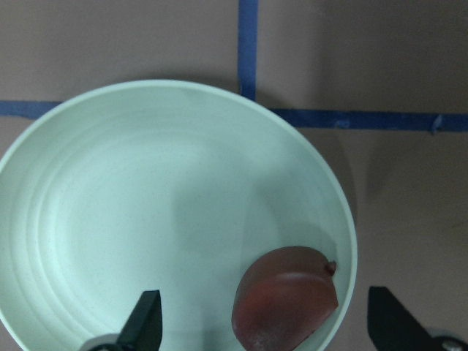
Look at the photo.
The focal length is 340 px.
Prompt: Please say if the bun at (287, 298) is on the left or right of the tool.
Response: My answer: right.

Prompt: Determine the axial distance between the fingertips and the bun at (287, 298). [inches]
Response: 0.4 in ahead.

